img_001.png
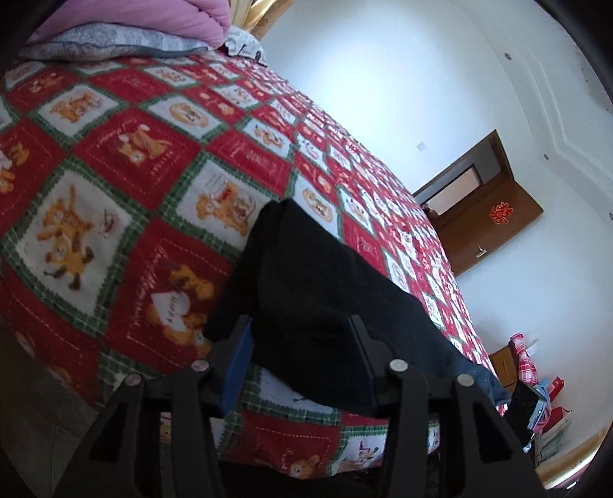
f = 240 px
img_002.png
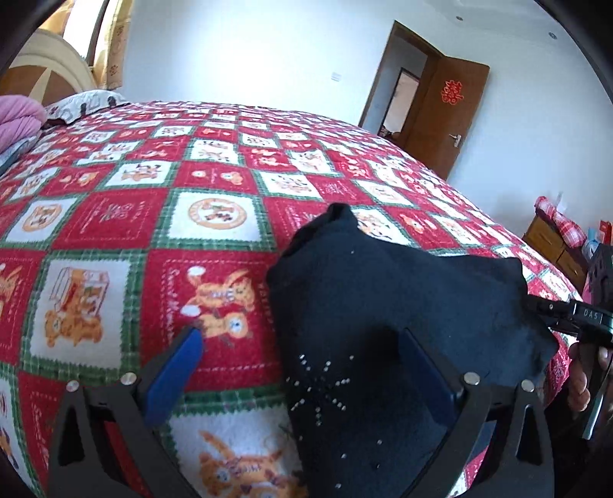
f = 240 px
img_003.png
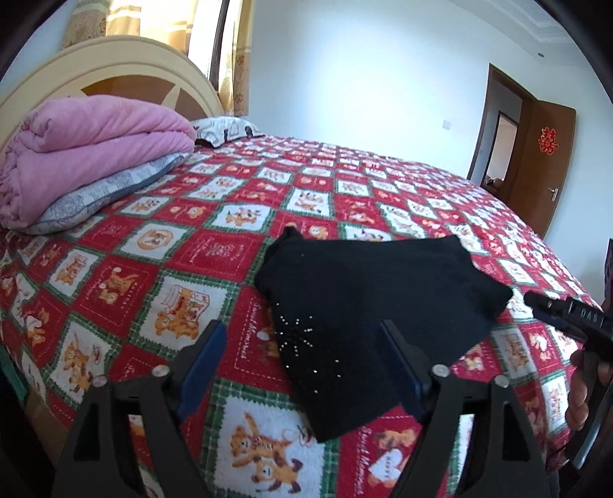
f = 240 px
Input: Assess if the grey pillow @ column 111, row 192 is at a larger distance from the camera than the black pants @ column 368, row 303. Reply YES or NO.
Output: YES
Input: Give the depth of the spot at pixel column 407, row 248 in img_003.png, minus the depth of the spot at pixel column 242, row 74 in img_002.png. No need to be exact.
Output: -4 ft
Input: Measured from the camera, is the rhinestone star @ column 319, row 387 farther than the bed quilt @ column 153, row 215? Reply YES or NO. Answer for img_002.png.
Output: NO
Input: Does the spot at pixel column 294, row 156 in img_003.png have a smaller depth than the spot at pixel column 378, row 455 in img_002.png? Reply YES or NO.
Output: NO
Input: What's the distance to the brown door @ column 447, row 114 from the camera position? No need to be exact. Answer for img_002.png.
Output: 6 ft
